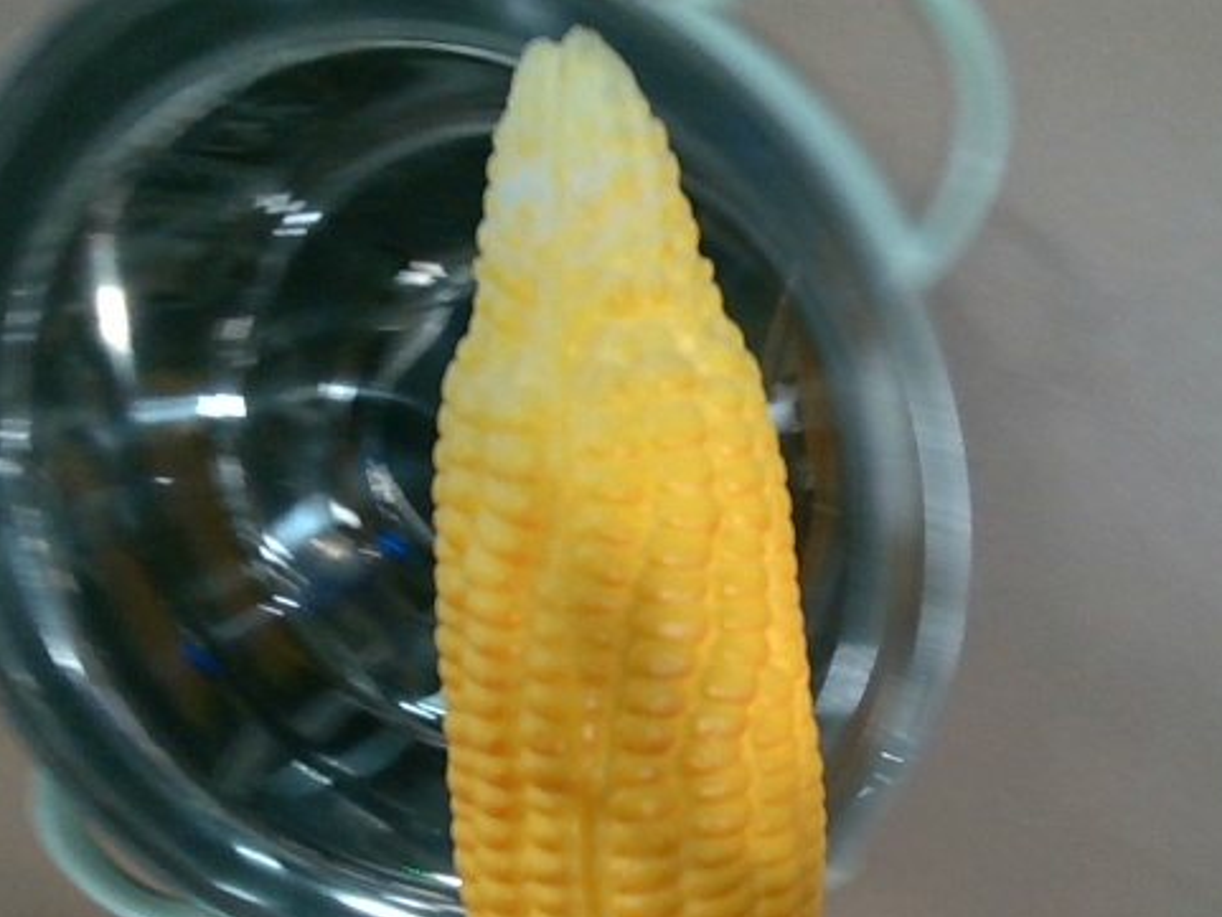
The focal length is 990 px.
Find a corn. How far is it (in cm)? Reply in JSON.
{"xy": [621, 682], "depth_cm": 10.7}
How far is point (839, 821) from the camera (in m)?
0.292
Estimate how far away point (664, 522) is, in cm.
10.4
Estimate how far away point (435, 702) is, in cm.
33.9
